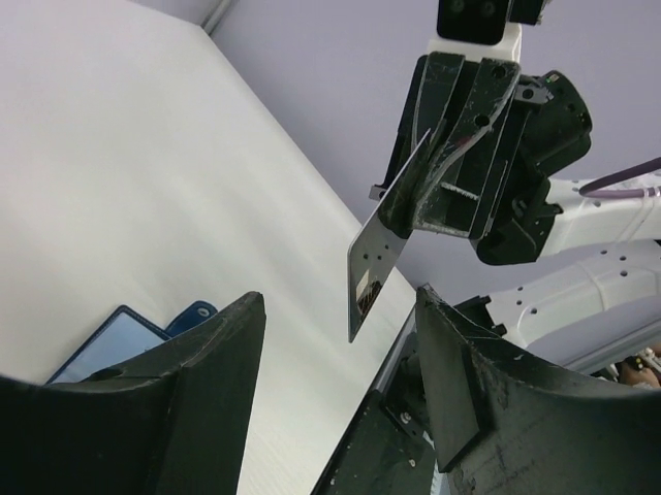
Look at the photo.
Quick one: the spot at x=171, y=99 nearer the lens than the spot at x=581, y=150?

Nope

From the camera's point of view, is the spot at x=358, y=130 more than 100 cm away?

Nope

Please identify which of the spot at x=571, y=233 and the spot at x=304, y=73 is nearest the camera. Use a full sentence.

Comparing the spot at x=571, y=233 with the spot at x=304, y=73, the nearer to the camera is the spot at x=571, y=233.

How far does the camera sit from the spot at x=254, y=408? (Unit: centimeters) Use a full sentence.

From the lens, the spot at x=254, y=408 is about 35.7 cm away.

Depth reading at the spot at x=560, y=91? (Unit: centimeters) Use a full sentence.

The camera sees the spot at x=560, y=91 at a depth of 28.6 cm.

how far is the spot at x=304, y=73 from the spot at x=571, y=233 in real life
(Unit: centimeters) Use a full sentence.

As the crow flies, the spot at x=571, y=233 to the spot at x=304, y=73 is 63.8 cm.

